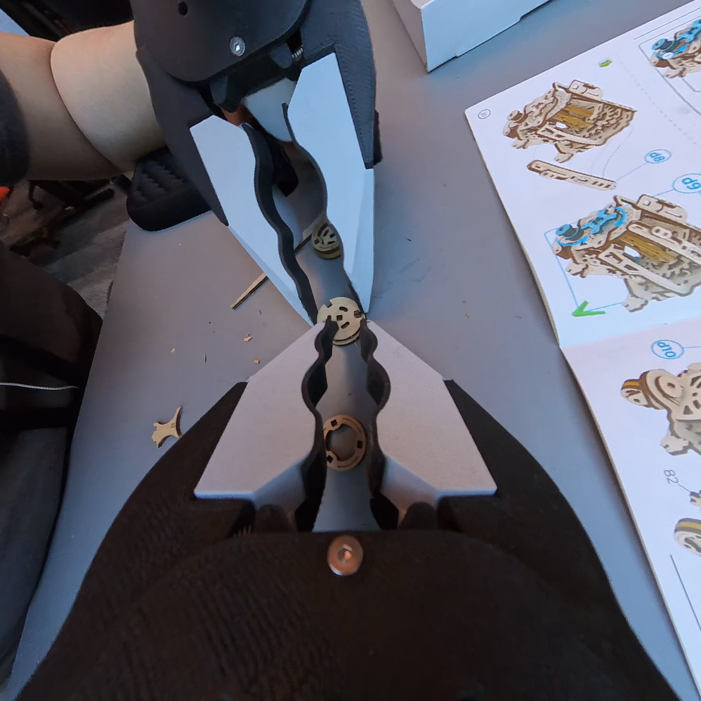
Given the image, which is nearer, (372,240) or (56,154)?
(372,240)

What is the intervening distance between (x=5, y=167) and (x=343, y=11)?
0.318m

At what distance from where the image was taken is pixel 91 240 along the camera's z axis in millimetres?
1944

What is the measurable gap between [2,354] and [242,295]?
6.79 inches

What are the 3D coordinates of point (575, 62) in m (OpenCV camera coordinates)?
(0.120, -0.154, 0.157)

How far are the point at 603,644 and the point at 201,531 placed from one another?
0.224ft

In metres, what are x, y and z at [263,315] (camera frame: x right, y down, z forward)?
(-0.057, -0.022, 0.191)

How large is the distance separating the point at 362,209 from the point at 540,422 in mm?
115

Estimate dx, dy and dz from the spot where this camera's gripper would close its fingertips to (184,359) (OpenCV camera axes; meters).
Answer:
(-0.116, 0.020, 0.055)

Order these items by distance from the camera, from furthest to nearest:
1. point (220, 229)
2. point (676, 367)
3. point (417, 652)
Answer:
point (220, 229) > point (676, 367) > point (417, 652)

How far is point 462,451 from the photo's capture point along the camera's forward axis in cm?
7.3

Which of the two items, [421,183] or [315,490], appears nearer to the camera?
[315,490]

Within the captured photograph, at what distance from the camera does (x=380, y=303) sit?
0.160 m

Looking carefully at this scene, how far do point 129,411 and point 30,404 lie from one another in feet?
0.229

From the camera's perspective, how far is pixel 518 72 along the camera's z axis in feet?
0.556

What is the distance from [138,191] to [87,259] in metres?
2.238

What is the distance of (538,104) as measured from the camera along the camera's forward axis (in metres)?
0.158

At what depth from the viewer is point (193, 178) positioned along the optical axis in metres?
0.136

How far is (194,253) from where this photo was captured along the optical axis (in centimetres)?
24.1

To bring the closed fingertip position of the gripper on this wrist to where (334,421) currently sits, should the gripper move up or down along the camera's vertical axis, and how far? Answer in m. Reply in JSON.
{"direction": "down", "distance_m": 0.049}

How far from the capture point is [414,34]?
7.77 inches

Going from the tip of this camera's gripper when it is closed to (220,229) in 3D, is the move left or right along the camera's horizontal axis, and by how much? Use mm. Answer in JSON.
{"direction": "left", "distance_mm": 103}

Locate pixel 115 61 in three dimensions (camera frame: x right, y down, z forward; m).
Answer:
(-0.181, -0.222, 0.226)

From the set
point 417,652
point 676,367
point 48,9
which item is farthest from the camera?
point 48,9

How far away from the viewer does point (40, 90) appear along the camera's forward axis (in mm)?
242

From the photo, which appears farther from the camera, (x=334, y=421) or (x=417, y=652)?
(x=334, y=421)

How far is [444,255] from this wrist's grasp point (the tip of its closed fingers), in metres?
0.062
